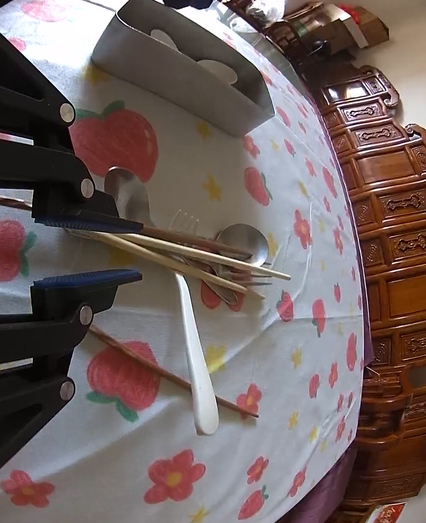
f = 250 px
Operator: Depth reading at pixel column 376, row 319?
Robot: 96.5 cm
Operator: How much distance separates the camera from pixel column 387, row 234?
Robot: 101.7 cm
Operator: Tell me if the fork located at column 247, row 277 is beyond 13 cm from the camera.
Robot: yes
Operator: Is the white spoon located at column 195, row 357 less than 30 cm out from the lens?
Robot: yes
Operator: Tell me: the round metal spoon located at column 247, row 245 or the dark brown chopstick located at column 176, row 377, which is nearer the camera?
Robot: the dark brown chopstick
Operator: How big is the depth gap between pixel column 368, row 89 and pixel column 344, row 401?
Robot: 80.0 cm
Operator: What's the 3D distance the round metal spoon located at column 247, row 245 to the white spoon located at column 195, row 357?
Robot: 12.0 cm
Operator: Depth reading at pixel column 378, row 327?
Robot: 94.8 cm
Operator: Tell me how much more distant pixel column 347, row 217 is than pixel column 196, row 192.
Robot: 35.7 cm
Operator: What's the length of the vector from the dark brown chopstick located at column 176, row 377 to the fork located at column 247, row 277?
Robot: 10.4 cm
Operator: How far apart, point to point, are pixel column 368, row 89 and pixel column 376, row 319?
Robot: 153.3 cm
